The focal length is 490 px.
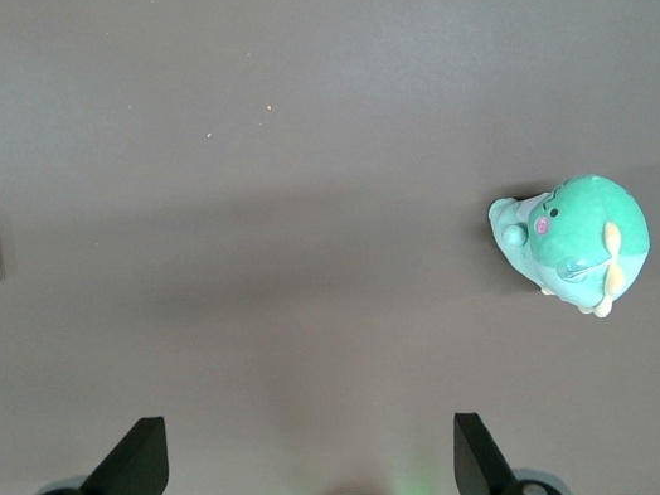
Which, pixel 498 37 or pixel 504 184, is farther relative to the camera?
pixel 504 184

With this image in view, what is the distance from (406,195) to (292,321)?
0.22 meters

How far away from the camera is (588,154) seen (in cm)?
56.4

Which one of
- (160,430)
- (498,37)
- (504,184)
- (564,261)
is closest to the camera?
(160,430)

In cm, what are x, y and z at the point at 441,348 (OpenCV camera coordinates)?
(14.8, 13.3, 64.1)

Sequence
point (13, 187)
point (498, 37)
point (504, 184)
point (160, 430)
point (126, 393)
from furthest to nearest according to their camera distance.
point (126, 393)
point (13, 187)
point (504, 184)
point (498, 37)
point (160, 430)

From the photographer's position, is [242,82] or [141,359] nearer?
[242,82]

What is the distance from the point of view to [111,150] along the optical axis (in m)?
0.60

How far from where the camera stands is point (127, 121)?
58.7cm

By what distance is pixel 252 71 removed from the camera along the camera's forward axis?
563 millimetres

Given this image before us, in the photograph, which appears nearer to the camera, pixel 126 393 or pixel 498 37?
pixel 498 37

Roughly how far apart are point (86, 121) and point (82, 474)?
0.51 metres

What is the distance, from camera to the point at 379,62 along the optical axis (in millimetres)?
551

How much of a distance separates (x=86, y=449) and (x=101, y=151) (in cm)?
43.5

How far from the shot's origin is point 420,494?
2.314ft

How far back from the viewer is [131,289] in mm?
646

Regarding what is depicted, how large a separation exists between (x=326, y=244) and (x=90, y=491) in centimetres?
50.5

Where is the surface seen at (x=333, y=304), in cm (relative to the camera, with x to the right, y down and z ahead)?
(0.4, 7.3, 63.4)

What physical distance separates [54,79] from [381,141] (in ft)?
1.29

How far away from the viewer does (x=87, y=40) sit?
1.853ft

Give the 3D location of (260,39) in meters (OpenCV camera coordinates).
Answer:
(-0.079, -0.236, 0.553)

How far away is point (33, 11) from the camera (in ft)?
1.84

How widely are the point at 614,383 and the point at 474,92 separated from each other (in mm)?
430
